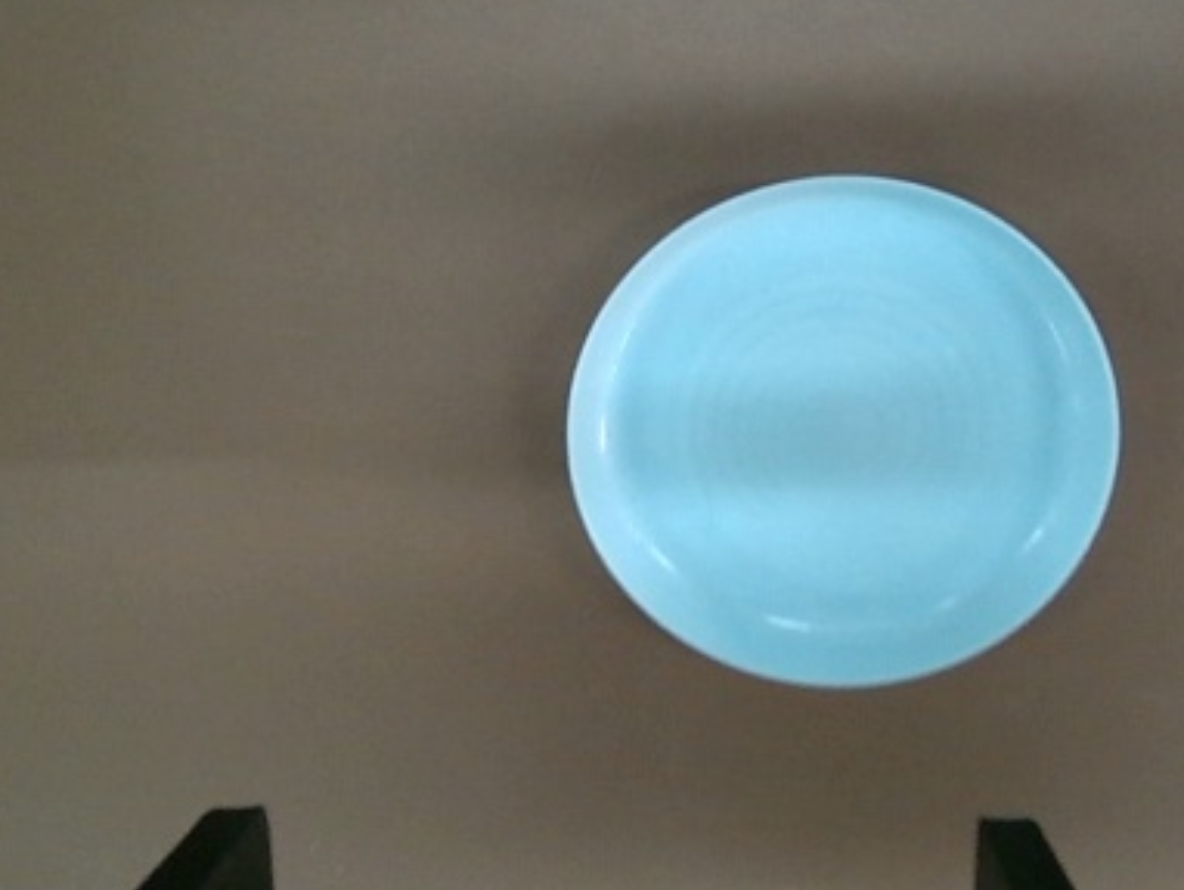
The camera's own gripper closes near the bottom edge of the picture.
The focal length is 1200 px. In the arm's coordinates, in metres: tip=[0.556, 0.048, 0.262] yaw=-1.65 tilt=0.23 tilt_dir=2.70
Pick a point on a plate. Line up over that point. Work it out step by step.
Plate: pixel (847, 404)
Spot straight below the gripper: (736, 340)
Gap right in the picture ≈ 0.038 m
Gap up in the picture ≈ -0.023 m
Picture right, in the arm's axes = (cos(yaw), sin(yaw)) = (cos(-1.65), sin(-1.65)) = (-0.079, -0.997)
Picture up, in the arm's axes = (-sin(yaw), cos(yaw)) = (0.997, -0.079)
Move = gap right × picture right + gap up × picture up = 0.038 × (-0.079, -0.997) + (-0.023) × (0.997, -0.079) = (-0.026, -0.036) m
Goal = tip + move = (0.556, 0.048) + (-0.026, -0.036) = (0.530, 0.012) m
Distance to move = √((-0.026)² + (-0.036)²) = 0.044 m
Lined up to begin with (within 0.02 m)? 0.044 ≥ 0.02, so no
